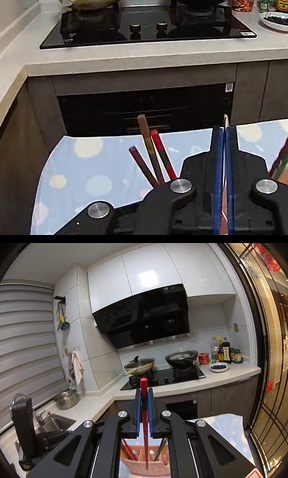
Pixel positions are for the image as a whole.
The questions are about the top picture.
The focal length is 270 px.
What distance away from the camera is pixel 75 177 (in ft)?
1.599

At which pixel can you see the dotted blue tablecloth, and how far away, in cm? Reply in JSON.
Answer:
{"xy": [80, 173], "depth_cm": 49.5}

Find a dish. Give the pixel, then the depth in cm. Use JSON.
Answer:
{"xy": [281, 21], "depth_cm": 91.1}

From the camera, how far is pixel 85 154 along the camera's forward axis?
20.83 inches

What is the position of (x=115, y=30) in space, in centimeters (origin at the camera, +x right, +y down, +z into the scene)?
(-11.3, -30.6, 93.2)

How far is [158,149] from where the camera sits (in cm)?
26.0

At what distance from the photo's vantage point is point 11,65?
0.744 metres

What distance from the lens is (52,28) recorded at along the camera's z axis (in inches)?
38.99

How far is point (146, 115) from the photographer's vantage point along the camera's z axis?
903 millimetres

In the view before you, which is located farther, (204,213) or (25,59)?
(25,59)

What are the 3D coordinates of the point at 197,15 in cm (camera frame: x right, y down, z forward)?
(19.9, -39.9, 97.8)

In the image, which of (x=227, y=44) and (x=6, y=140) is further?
(x=227, y=44)

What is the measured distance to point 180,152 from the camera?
516 millimetres

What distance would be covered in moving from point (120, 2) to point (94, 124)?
0.628m

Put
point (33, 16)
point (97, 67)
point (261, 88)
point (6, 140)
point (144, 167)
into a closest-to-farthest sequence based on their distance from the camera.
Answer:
1. point (144, 167)
2. point (6, 140)
3. point (97, 67)
4. point (261, 88)
5. point (33, 16)

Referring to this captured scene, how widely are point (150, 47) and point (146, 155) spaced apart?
0.409m

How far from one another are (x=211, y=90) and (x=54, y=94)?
517mm

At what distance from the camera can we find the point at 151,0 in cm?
119.8

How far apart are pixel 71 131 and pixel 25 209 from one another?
0.339 metres

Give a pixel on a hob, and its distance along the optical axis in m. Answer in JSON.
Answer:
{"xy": [148, 31], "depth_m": 0.912}
